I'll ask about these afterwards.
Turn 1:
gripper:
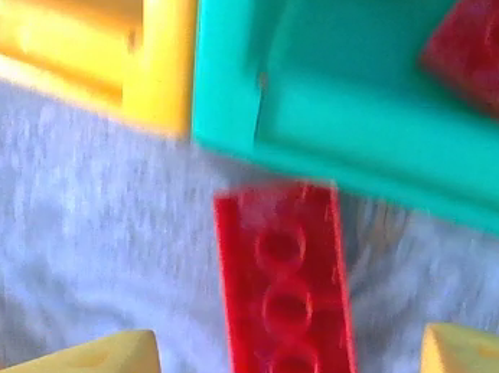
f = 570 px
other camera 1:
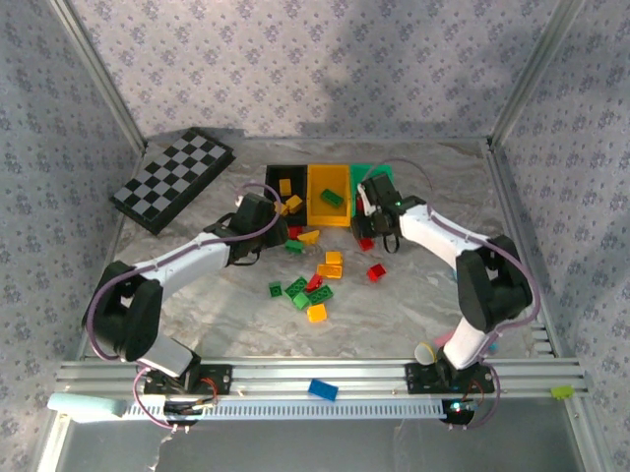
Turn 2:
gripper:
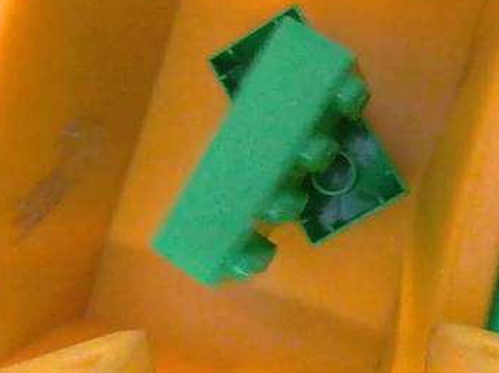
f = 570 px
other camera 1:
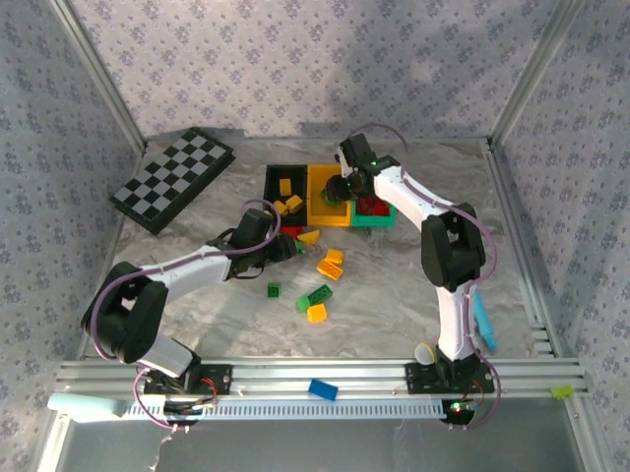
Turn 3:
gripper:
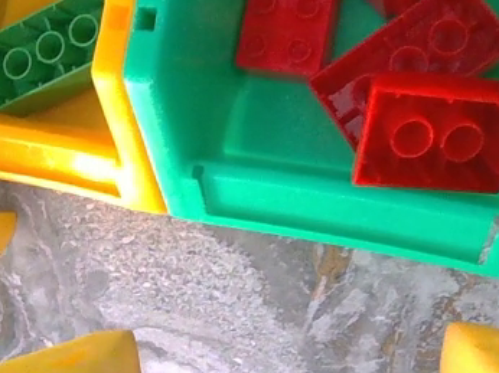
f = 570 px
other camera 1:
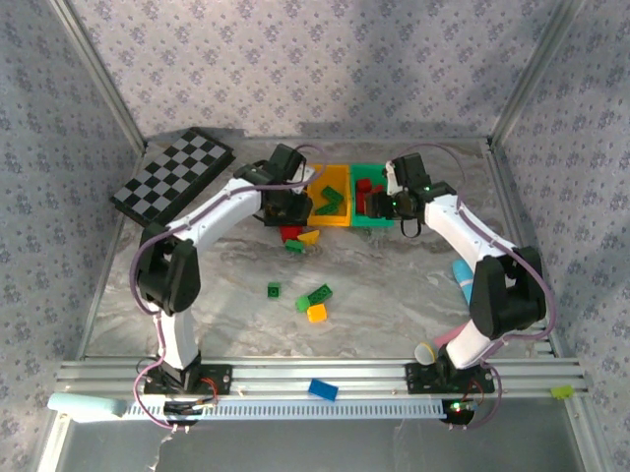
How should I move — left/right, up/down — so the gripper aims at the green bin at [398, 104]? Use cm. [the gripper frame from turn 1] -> 2.3 cm to the right, then 2.8 cm up
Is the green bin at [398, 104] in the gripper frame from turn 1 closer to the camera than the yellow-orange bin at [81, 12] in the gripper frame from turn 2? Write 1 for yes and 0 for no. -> 1
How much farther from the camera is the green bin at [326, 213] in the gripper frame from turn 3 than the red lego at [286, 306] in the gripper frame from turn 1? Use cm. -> 3.1 cm
